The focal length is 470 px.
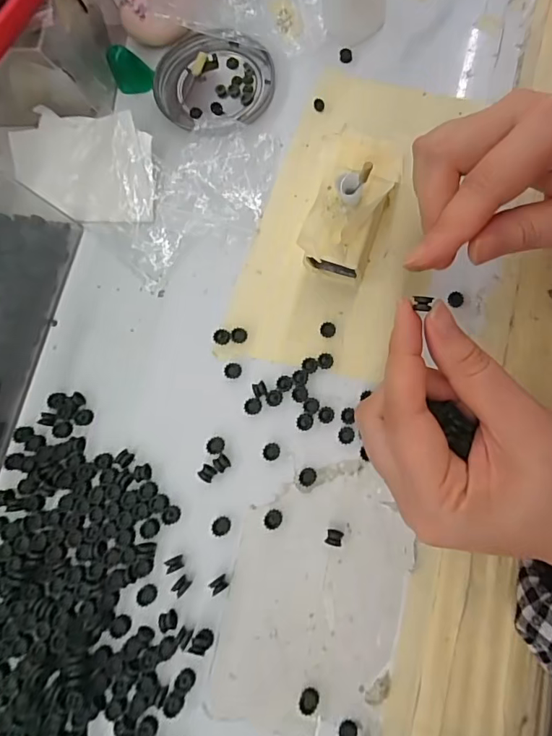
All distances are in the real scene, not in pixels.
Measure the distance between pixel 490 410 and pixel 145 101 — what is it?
295 mm

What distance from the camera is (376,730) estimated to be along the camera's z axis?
0.26 metres

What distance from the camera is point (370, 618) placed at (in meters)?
0.26

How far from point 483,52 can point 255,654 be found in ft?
1.23

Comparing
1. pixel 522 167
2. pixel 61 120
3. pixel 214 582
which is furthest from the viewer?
pixel 61 120

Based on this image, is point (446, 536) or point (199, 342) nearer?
point (446, 536)

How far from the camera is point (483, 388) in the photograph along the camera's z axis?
0.17 meters

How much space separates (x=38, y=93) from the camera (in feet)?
0.94

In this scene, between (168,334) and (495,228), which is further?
(168,334)

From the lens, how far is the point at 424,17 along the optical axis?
0.27 metres

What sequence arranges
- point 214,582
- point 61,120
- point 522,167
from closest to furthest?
point 522,167 < point 214,582 < point 61,120

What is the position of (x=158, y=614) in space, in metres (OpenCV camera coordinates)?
(-0.050, 0.111, 0.281)

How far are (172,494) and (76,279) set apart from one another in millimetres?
139

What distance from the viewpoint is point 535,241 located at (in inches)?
6.81

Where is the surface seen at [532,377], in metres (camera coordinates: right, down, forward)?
(0.144, 0.003, 0.246)

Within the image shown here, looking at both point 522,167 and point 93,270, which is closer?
point 522,167

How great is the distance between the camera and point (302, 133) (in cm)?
28.4

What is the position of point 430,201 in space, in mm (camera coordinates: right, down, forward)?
(65, -72, 179)

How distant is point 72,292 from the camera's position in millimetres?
311

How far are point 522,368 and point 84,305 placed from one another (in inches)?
10.19

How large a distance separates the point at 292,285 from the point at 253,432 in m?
0.08

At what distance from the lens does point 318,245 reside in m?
0.24

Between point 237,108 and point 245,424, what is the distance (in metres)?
0.20
